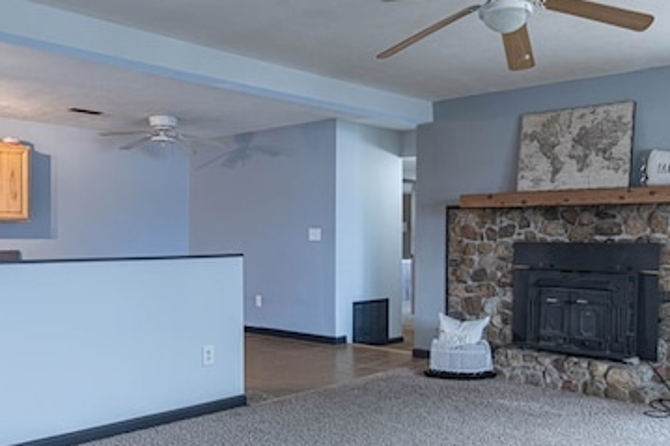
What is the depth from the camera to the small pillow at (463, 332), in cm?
533.2
